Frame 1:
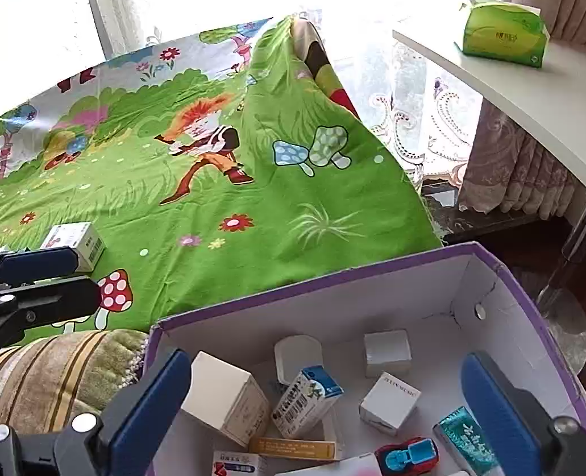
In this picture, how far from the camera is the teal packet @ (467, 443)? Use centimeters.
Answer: 23.7 cm
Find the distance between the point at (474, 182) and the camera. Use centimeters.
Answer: 93.7 cm
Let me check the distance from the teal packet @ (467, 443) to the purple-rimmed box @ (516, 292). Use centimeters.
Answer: 13.9 cm
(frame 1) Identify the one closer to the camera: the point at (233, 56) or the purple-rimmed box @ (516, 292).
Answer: the purple-rimmed box @ (516, 292)
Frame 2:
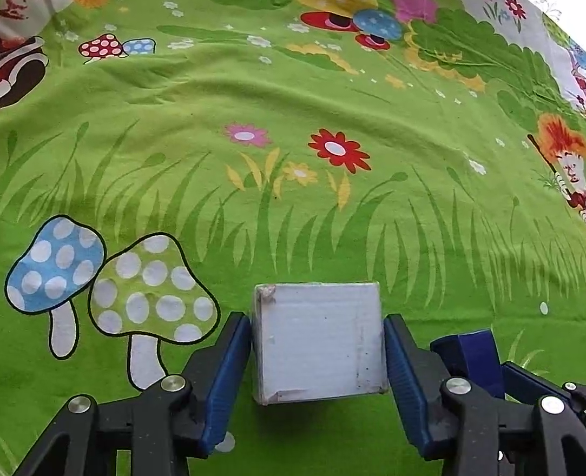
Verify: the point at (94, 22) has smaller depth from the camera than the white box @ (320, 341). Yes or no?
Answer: no
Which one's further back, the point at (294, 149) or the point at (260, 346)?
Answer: the point at (294, 149)
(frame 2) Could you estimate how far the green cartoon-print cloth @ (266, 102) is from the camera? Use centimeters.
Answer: 20.7 cm
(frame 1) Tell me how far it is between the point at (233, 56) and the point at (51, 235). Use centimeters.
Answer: 47.1 cm
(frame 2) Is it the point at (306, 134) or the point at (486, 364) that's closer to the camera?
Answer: the point at (486, 364)
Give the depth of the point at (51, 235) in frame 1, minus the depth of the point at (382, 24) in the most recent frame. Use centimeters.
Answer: 4.8 cm
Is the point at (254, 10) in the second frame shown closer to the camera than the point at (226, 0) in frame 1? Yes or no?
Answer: yes
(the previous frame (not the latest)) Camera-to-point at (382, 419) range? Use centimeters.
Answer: 26.0 cm
